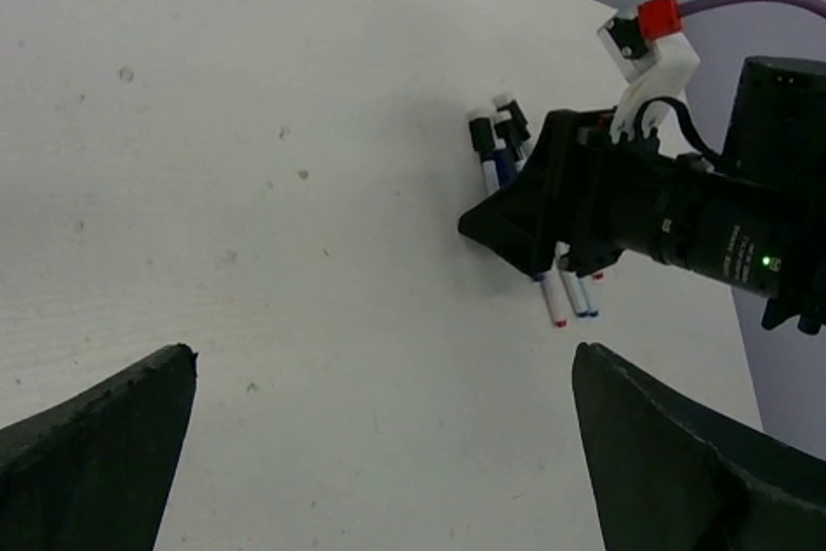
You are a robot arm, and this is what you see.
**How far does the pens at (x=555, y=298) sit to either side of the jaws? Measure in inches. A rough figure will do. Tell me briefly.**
4 in to the right to line up with the pens at (x=555, y=298).

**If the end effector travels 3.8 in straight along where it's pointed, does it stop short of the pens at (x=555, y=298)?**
Yes

